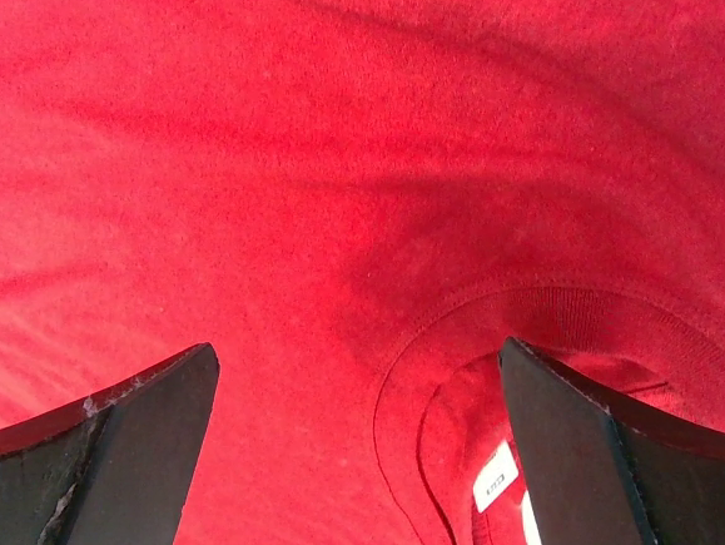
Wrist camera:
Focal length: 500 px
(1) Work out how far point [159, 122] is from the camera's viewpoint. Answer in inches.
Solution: 7 inches
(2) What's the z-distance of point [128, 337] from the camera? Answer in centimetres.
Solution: 24 centimetres
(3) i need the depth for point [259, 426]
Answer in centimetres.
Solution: 24 centimetres
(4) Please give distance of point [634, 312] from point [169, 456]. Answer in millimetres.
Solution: 135 millimetres
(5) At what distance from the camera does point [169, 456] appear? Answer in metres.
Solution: 0.11 metres
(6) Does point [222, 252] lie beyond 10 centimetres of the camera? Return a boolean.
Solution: true
